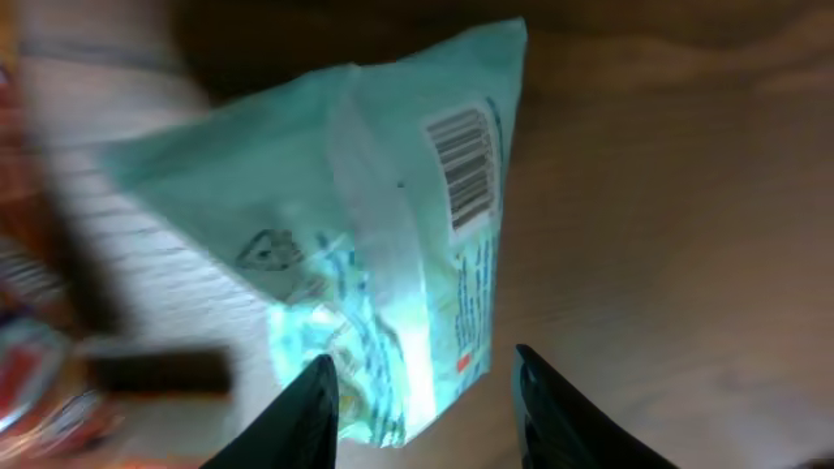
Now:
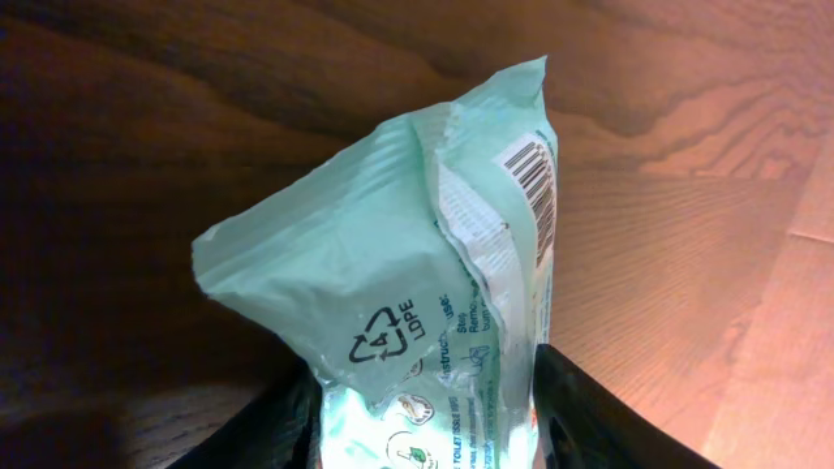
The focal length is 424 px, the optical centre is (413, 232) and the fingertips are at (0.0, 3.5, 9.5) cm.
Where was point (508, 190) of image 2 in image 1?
[418, 152]
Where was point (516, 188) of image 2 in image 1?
[430, 151]
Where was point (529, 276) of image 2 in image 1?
[438, 236]
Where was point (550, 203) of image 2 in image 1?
[484, 171]
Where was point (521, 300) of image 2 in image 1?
[416, 256]
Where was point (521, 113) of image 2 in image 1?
[479, 77]
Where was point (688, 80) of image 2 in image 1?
out of view
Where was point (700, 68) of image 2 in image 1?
out of view
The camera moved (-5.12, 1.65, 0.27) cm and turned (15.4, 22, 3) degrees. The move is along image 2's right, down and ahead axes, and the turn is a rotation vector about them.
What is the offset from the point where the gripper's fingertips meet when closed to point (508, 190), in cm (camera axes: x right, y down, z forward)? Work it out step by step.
Same point in image 1: (418, 152)
Lens distortion: small
With the camera's turn undone = (418, 152) rotated by (-15.4, -22, -3) degrees = (246, 271)
Shift in x = 246 - 508 = -262 px
Pixels from centre = 246 - 413 = -167 px
Depth = (focal length · move right - pixels from centre · move ahead) / shift = (424 · (-5.12) - (-167) · 0.27) / (-262) = (-2170.88 - (-45.09)) / (-262) = -2125.79 / (-262) = 8.1 cm
Right of the camera = (x - centre x) · depth / focal length = (508 - 413) · 8.1 / 424 = 1.8 cm
Down from the camera = (y - centre y) · depth / focal length = (190 - 232) · 8.1 / 424 = -0.8 cm
From the fingertips = (right, down, depth) - fingertips = (1.8, -0.8, 8.1) - (0.0, 3.5, 9.5) = (1.8, -4.3, -1.4) cm
Between the fingers? no
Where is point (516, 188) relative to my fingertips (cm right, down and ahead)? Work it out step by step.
Same point in image 1: (430, 151)
Lens distortion: small
With the camera's turn undone = (430, 151) rotated by (-15.4, -22, -3) degrees = (260, 270)
Shift in x = 260 - 516 = -256 px
Pixels from centre = 260 - 413 = -153 px
Depth = (focal length · move right - pixels from centre · move ahead) / shift = (424 · (-5.12) - (-153) · 0.27) / (-256) = (-2170.88 - (-41.31)) / (-256) = -2129.57 / (-256) = 8.3 cm
Right of the camera = (x - centre x) · depth / focal length = (516 - 413) · 8.3 / 424 = 2.0 cm
Down from the camera = (y - centre y) · depth / focal length = (188 - 232) · 8.3 / 424 = -0.9 cm
From the fingertips = (right, down, depth) - fingertips = (2.0, -0.9, 8.3) - (0.0, 3.5, 9.5) = (2.0, -4.4, -1.2) cm
Between the fingers? no
